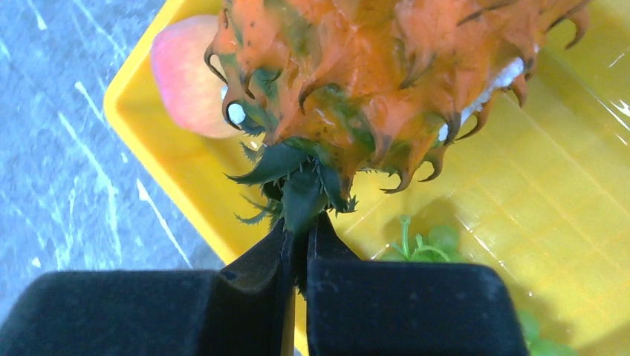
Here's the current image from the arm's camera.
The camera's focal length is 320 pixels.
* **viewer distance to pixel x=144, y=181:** 11.7 inches
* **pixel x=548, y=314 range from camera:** 8.4 inches
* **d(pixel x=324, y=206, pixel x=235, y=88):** 1.9 inches
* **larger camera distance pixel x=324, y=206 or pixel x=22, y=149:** pixel x=22, y=149
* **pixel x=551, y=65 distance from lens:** 7.6 inches
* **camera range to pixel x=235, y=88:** 4.0 inches
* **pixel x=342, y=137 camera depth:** 3.7 inches
